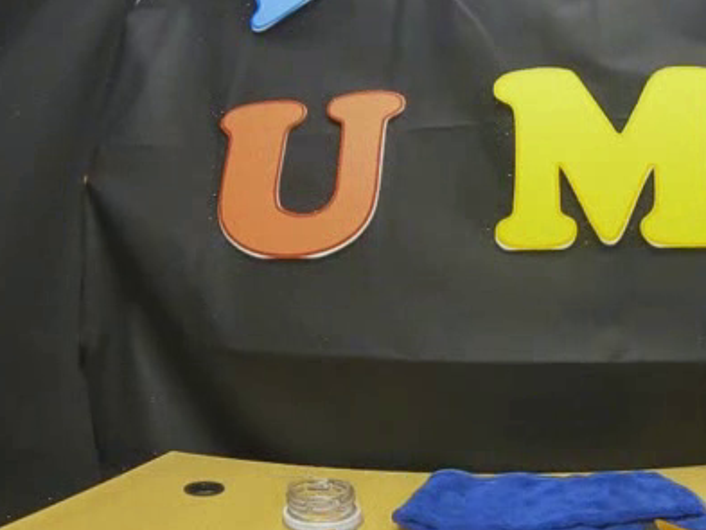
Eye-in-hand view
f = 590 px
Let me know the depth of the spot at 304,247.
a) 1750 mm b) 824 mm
b
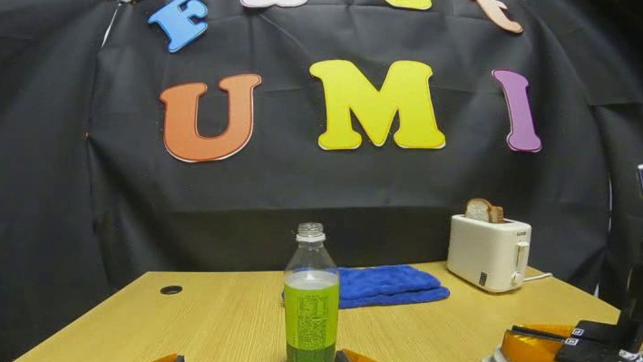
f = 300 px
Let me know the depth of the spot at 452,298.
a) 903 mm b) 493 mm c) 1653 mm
b
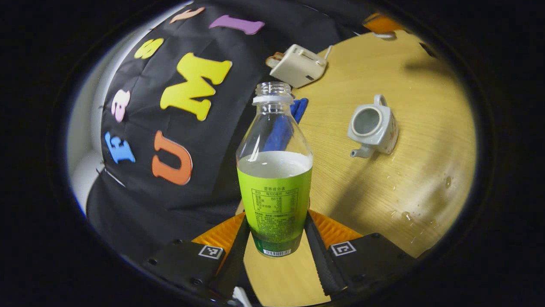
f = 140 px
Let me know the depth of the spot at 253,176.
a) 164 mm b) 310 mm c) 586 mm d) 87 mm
d
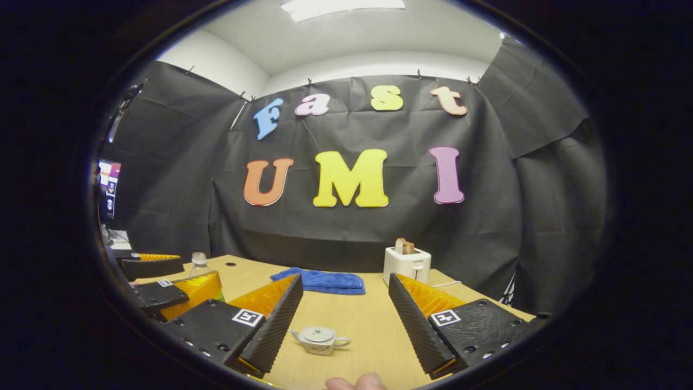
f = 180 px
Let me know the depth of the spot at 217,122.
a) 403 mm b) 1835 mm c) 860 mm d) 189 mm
c
